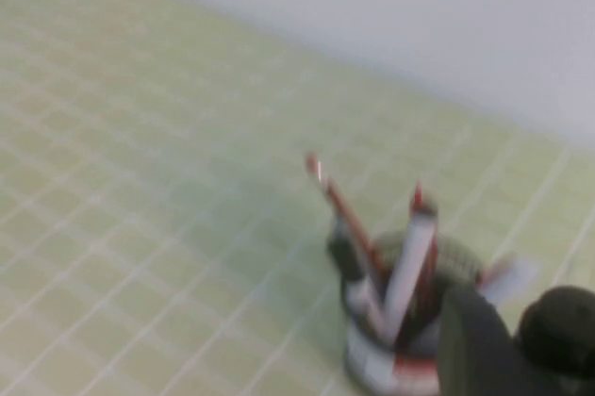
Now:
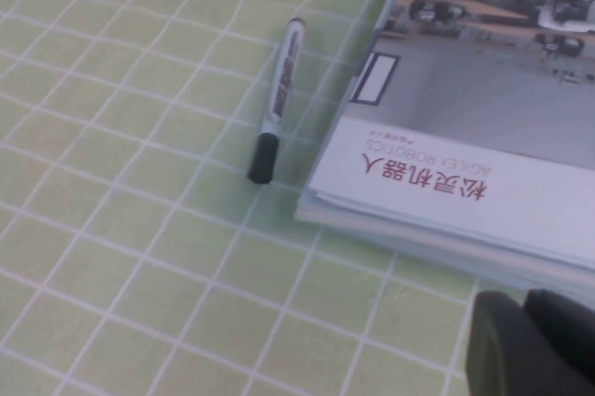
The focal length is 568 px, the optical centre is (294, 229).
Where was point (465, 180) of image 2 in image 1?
out of view
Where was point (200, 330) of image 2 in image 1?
out of view
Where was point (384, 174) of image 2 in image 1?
out of view
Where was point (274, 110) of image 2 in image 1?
out of view
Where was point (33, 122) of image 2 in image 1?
out of view
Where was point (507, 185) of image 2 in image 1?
out of view
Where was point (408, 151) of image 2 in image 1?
out of view
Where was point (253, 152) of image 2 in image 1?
out of view
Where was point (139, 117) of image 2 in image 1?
out of view
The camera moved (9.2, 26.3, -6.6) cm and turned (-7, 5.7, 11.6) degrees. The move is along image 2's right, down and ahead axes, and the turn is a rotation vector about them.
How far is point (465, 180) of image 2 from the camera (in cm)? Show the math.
Same point in image 1: out of view, so can't triangulate
Depth ≈ 29.2 cm
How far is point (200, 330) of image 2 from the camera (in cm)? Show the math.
Same point in image 1: out of view, so can't triangulate
Depth ≈ 32.4 cm
